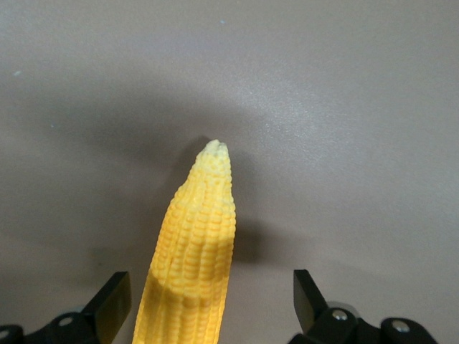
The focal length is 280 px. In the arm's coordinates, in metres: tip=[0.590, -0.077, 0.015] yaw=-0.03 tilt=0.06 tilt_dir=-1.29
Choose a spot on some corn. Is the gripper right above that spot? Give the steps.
Corn: pixel (191, 250)
Going straight down, the gripper lands at: (212, 274)
Offset right in the picture ~ -0.008 m
Offset up in the picture ~ 0.028 m
Picture right, in the arm's axes = (cos(yaw), sin(yaw)) = (cos(-0.03), sin(-0.03)) = (1.000, -0.030)
Picture up, in the arm's axes = (-sin(yaw), cos(yaw)) = (0.030, 1.000)
Move = offset right * picture right + offset up * picture up = -0.008 * (1.000, -0.030) + 0.028 * (0.030, 1.000) = (-0.007, 0.028) m
New position = tip + move = (0.590, -0.077) + (-0.007, 0.028) = (0.583, -0.049) m
Length of the move = sqrt((-0.007)**2 + 0.028**2) = 0.029 m
Lined up (within 0.02 m)? 0.029 >= 0.02, so no
